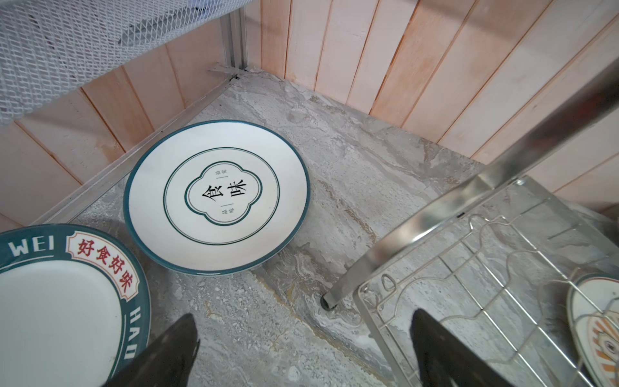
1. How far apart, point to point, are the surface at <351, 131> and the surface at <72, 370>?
15.7 in
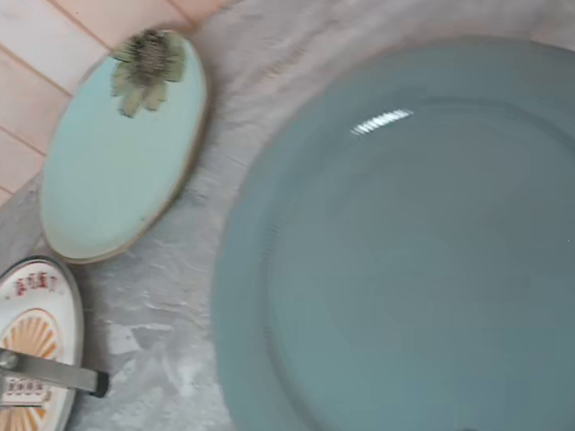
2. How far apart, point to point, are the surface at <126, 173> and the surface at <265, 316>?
7.7 in
